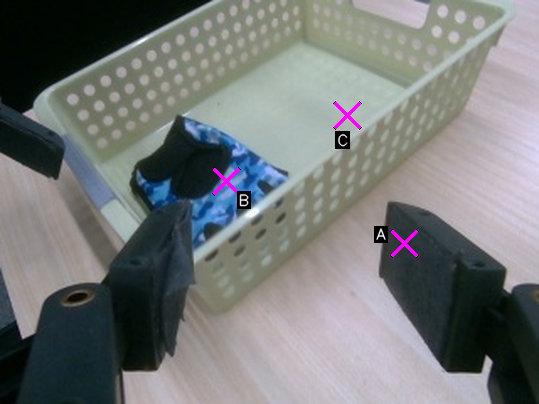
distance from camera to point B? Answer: 0.264 m
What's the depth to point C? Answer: 0.327 m
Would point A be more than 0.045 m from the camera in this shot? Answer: Yes
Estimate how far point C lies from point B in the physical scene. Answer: 0.133 m
